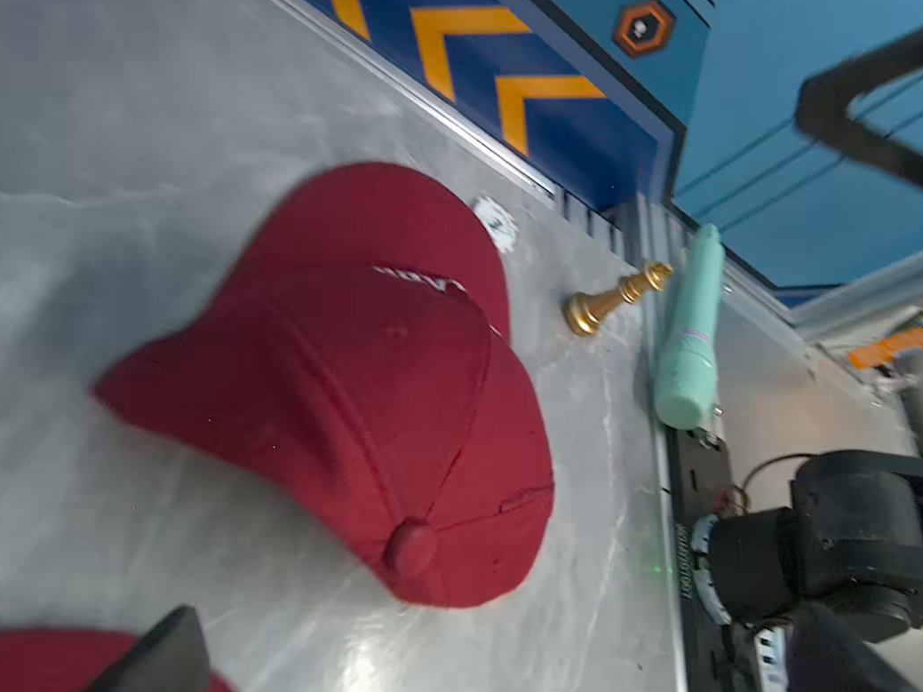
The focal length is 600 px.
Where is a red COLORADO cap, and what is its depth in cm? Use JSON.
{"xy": [346, 378], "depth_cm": 18.0}
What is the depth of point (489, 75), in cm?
49.1
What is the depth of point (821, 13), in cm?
43.2
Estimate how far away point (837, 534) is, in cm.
32.5
